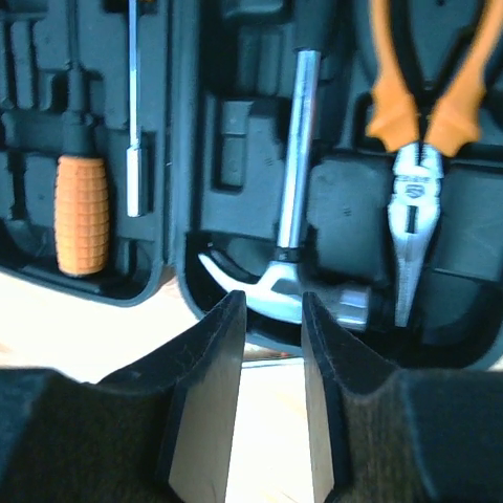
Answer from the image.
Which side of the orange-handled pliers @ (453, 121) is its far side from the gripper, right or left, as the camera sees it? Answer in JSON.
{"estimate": "right"}

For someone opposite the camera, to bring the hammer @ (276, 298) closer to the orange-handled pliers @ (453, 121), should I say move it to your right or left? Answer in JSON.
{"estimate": "left"}

